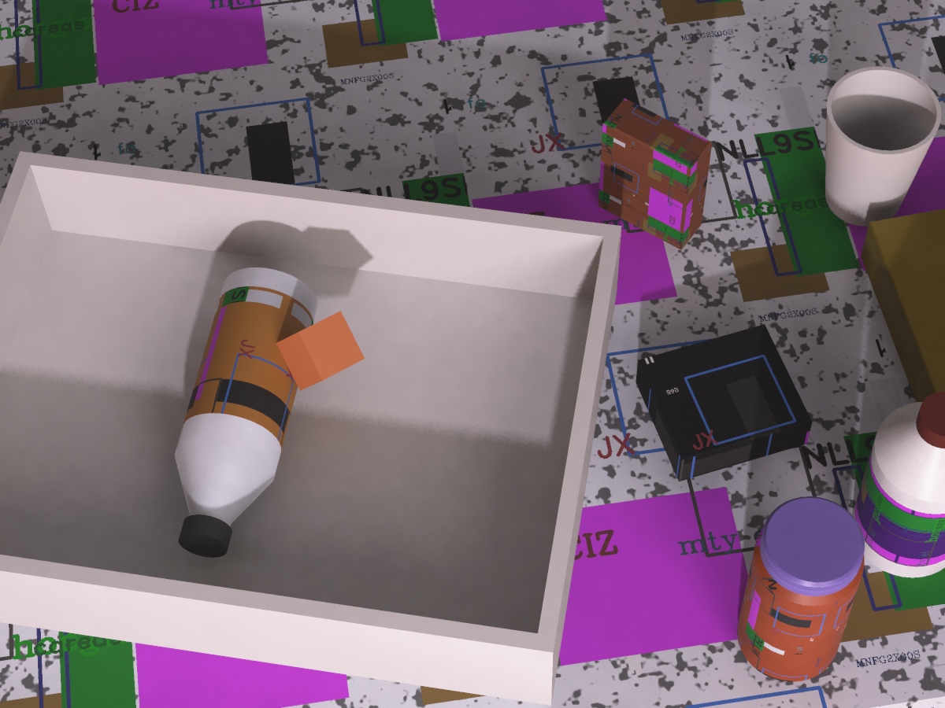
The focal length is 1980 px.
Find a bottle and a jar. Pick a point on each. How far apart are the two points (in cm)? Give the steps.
Bottle: pixel (239, 403), depth ≈ 121.0 cm
Jar: pixel (801, 588), depth ≈ 107.2 cm
Gap in the image plane ≈ 33.4 cm
Depth gap = 121.0 - 107.2 = 13.8 cm
Total distance = sqrt(gap in the image plane^2 + depth gap^2) = sqrt(33.4^2 + 13.8^2) = 36.1 cm
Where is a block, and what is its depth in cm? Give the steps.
Pixel: (320, 351)
Opposite edges: (288, 367), (352, 335)
Size in pixels = sqrt((352 - 288)^2 + (367 - 335)^2) = 72 px
Real size ≈ 4.5 cm
Distance from the camera = focal length * real size / size in pixels = 1980 * 4.5 / 72 = 123.8 cm
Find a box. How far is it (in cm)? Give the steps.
Pixel: (722, 402)
Opposite edges: (653, 422), (791, 381)
Size in pixels = sqrt((791 - 653)^2 + (422 - 381)^2) = 144 px
Real size ≈ 9.1 cm
Distance from the camera = focal length * real size / size in pixels = 1980 * 9.1 / 144 = 125.1 cm
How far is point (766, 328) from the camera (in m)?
1.277
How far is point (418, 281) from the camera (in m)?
1.333
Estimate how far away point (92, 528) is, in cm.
123.6
